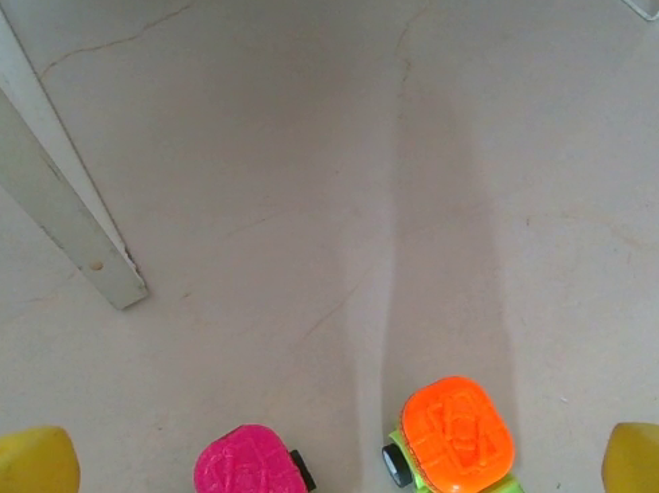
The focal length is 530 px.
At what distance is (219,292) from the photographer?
0.621ft

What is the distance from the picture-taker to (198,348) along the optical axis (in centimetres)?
18.0

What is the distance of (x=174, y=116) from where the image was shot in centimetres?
22.4

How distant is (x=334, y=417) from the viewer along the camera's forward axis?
17.2cm

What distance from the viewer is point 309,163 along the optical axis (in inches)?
8.51

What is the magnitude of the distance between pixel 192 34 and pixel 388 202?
124mm

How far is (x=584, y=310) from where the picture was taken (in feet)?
0.632

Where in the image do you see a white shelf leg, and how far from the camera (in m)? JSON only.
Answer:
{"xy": [20, 163], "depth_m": 0.111}

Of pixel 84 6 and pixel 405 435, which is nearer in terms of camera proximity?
pixel 405 435

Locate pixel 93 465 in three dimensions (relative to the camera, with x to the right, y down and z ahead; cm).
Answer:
(-7.3, 6.8, 16.1)

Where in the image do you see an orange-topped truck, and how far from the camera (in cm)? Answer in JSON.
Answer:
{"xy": [457, 439], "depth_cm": 13.7}

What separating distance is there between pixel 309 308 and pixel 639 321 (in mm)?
121

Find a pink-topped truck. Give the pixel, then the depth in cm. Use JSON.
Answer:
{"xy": [252, 488], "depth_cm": 13.1}

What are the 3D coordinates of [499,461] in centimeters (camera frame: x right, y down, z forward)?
(4.4, 5.6, 13.5)

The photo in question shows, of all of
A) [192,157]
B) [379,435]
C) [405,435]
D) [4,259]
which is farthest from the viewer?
[192,157]

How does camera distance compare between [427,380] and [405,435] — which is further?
[427,380]

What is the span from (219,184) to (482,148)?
0.110 m

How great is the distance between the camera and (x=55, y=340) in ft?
0.586

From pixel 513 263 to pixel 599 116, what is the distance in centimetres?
9.0

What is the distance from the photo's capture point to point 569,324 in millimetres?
190
